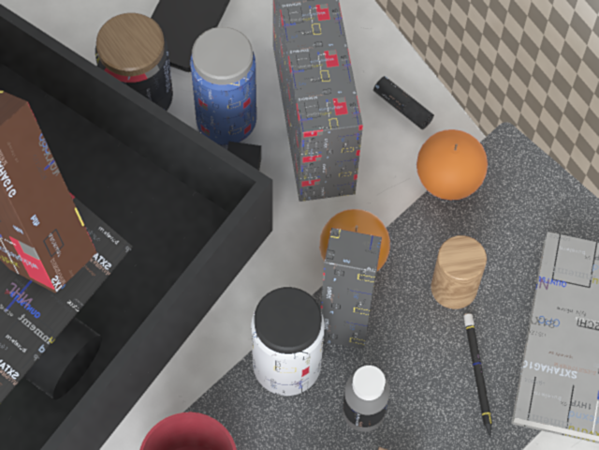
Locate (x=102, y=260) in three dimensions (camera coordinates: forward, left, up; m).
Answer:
(1.449, 0.184, -0.033)

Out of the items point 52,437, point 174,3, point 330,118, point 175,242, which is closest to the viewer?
point 52,437

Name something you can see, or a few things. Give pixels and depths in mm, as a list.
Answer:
- jar (224, 85): 1551 mm
- cylinder (458, 272): 1520 mm

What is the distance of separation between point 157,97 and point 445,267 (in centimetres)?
35.8

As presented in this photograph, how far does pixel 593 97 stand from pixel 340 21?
0.55 meters

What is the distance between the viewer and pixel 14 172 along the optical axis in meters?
1.30

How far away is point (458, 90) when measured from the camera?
2.36 m

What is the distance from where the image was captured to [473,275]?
59.81 inches

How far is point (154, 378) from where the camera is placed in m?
1.55

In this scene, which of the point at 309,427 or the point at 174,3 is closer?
the point at 309,427

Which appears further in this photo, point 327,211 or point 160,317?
point 327,211

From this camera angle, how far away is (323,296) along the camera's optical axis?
57.56 inches

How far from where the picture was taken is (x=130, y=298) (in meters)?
1.59

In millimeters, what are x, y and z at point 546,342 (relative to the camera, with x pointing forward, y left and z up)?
(1551, -247, -117)

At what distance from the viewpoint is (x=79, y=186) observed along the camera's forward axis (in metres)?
1.64

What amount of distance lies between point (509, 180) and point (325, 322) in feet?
0.91

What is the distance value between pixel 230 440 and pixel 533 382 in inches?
12.50

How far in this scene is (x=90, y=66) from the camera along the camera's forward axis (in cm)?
156.5
